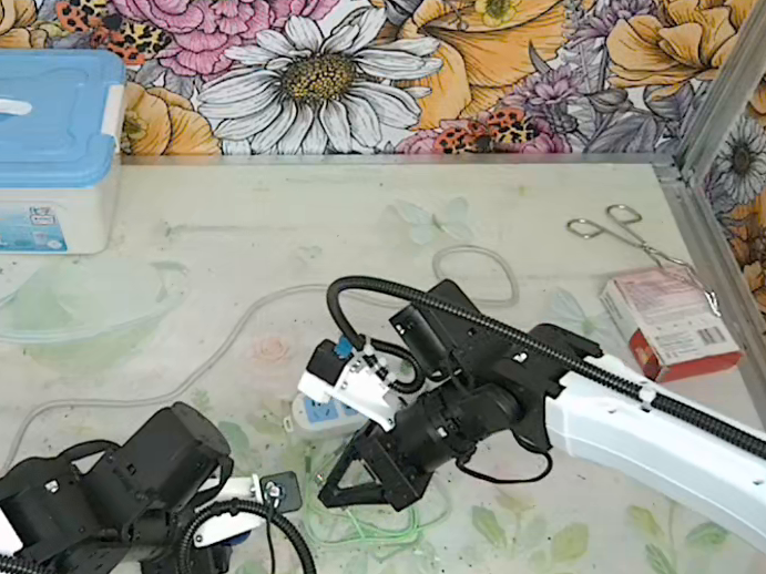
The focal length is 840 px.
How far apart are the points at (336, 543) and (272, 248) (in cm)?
40.4
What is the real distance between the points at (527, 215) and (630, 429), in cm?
68.9
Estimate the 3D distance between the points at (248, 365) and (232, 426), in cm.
8.0
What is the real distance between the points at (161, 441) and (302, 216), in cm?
61.9
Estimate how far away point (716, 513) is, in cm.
50.8
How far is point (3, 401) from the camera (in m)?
0.998
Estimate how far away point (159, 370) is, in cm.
101.1
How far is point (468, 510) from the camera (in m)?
0.908
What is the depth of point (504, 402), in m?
0.603
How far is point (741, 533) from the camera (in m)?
0.498
